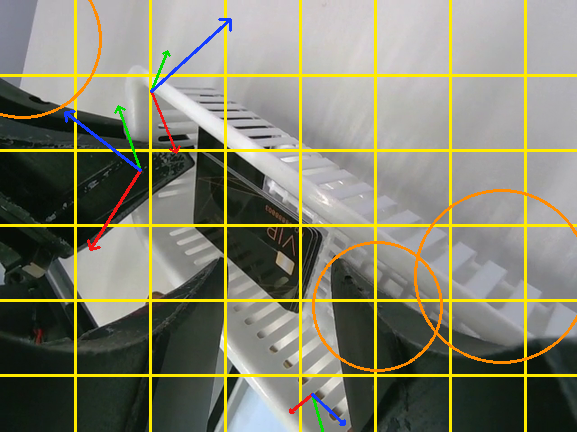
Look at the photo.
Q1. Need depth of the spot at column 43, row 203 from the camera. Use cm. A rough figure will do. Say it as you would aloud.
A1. seventeen centimetres

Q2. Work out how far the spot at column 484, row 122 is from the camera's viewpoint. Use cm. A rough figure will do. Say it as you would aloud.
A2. fourteen centimetres

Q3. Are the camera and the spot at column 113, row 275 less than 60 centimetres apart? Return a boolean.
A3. true

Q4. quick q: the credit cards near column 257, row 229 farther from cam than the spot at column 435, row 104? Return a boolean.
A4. true

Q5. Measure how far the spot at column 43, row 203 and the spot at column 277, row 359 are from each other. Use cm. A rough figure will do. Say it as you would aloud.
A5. fourteen centimetres

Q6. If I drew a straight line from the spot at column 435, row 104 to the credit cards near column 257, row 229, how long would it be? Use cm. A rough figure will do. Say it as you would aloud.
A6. ten centimetres

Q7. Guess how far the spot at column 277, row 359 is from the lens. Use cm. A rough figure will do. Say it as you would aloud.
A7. seventeen centimetres

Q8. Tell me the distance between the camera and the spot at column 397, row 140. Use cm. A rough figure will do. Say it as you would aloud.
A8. sixteen centimetres

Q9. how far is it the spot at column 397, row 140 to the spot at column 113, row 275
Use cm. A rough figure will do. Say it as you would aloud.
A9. twenty-eight centimetres

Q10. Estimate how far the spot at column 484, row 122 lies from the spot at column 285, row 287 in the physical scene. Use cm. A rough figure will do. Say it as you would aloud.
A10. eleven centimetres

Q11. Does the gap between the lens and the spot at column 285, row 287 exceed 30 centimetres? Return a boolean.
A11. false

